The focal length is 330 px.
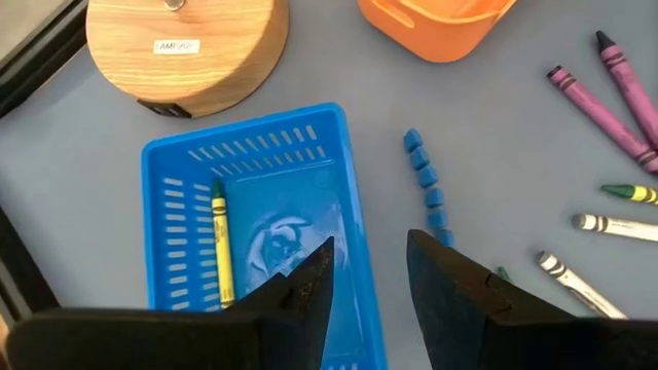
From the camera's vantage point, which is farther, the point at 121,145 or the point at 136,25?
the point at 121,145

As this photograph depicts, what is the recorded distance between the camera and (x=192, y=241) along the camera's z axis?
19.9 cm

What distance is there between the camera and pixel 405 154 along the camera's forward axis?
0.21m

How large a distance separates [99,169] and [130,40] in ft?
0.32

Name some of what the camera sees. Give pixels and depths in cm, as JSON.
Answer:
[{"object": "blue beaded strip", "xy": [424, 185], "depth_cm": 20.1}, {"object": "blue tray", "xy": [257, 195], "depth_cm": 22.4}]

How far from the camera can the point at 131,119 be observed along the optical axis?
0.823 feet

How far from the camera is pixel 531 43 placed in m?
0.21

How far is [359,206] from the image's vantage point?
15.7 cm

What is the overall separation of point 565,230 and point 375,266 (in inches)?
4.45

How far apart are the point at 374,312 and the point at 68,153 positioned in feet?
0.86

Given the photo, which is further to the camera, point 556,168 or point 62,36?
point 62,36

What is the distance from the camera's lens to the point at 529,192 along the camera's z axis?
0.653 ft

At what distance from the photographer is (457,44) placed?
185 mm

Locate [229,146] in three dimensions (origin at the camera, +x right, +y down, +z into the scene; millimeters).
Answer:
(-57, -24, 187)

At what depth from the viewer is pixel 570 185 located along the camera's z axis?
0.20m

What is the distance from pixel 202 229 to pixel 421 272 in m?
0.16

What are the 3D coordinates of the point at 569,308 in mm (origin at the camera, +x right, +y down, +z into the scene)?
(134, 68, 186)

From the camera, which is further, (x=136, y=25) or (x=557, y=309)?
(x=136, y=25)
